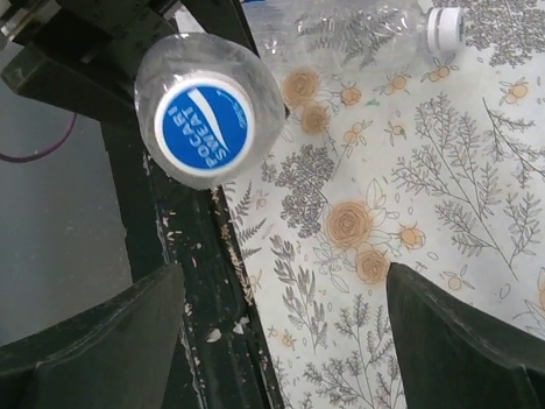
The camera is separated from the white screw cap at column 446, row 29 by 33 centimetres.
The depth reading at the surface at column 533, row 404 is 6 centimetres.
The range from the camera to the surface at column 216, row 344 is 43 centimetres.
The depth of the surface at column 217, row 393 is 42 centimetres.
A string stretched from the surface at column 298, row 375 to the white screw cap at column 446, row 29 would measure 29 centimetres.
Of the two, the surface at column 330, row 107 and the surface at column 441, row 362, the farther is the surface at column 330, row 107.
